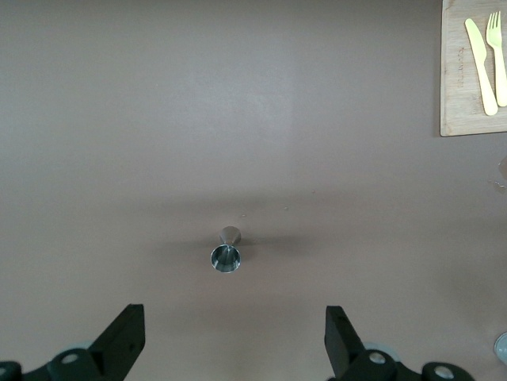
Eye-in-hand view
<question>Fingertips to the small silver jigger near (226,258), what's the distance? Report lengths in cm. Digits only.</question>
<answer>35.1</answer>
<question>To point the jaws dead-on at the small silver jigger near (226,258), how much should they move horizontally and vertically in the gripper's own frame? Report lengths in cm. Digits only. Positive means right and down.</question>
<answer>[-4.0, 7.5]</answer>
